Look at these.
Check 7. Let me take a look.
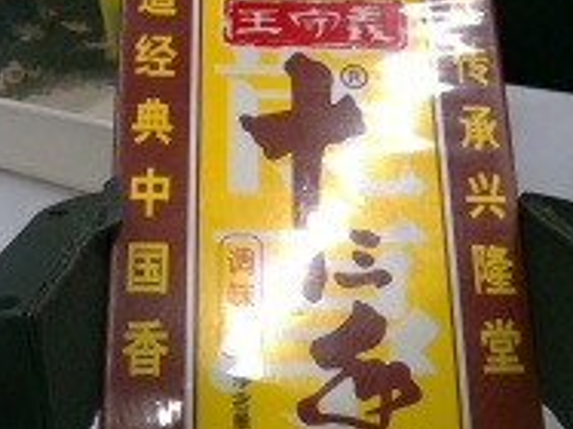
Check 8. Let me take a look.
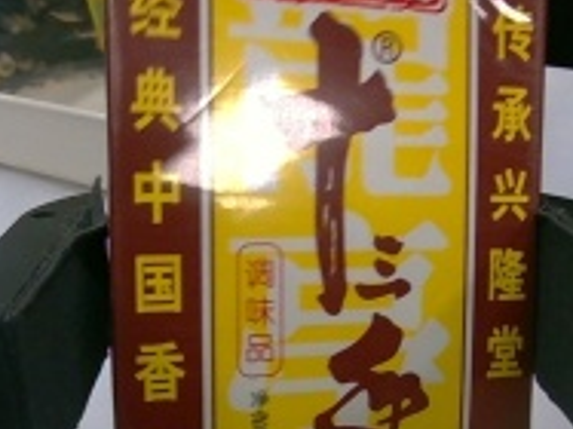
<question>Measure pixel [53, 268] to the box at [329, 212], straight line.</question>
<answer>~1.3 inches</answer>
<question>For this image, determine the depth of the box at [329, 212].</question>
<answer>~3.2 inches</answer>
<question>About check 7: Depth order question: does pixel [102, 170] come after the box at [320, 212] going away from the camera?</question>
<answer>Yes</answer>
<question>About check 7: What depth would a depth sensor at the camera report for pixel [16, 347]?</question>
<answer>~2.5 inches</answer>
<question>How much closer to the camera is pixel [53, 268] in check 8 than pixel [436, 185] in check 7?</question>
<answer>0.9 inches</answer>
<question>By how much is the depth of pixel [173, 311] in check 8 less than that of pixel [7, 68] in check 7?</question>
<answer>10.5 inches</answer>
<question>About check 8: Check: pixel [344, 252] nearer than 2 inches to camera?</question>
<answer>No</answer>
